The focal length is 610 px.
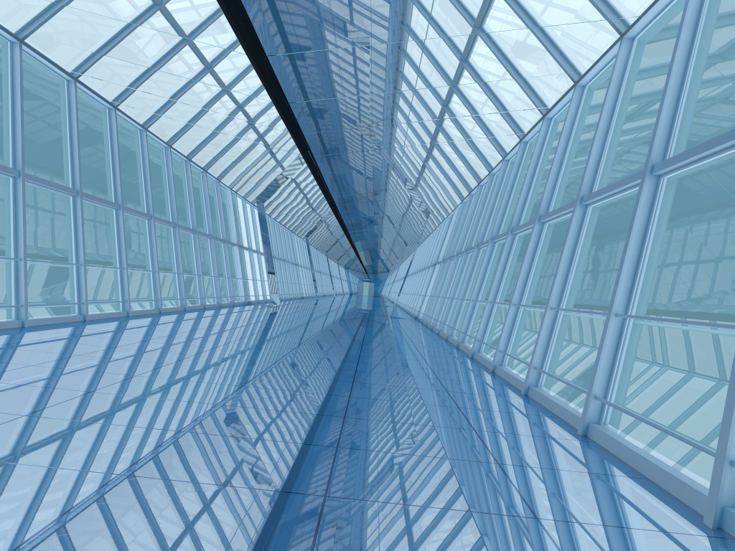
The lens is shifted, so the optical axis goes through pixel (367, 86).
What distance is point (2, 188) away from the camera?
35.4 metres

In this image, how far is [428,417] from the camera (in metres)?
5.04

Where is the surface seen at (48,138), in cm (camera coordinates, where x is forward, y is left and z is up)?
(3647, 1915, -312)

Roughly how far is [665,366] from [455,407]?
26634 mm

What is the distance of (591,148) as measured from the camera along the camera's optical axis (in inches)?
301

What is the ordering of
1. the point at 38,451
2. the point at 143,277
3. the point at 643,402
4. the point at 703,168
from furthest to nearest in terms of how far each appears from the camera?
the point at 703,168
the point at 143,277
the point at 643,402
the point at 38,451

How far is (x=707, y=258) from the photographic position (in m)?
31.5

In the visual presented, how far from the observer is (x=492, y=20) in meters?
7.15

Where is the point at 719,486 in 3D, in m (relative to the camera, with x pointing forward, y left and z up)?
(3.01, -1.74, -1.98)

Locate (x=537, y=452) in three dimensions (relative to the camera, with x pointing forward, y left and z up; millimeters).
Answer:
(4175, -1166, -2516)

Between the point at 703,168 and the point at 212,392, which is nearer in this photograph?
the point at 212,392

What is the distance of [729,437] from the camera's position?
307 cm

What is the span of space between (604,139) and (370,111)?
3.91 meters

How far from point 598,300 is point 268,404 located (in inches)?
870

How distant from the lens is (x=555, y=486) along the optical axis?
3.41m

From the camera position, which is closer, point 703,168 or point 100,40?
point 100,40

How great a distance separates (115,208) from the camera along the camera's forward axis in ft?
43.7

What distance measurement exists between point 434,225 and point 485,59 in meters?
18.2

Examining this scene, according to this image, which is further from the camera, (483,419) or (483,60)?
(483,60)

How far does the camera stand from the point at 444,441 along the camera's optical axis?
13.9ft

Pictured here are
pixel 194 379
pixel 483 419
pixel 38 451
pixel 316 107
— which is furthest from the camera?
pixel 316 107

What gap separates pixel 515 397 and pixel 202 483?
15.0ft

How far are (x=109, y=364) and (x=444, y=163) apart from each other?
34.1ft
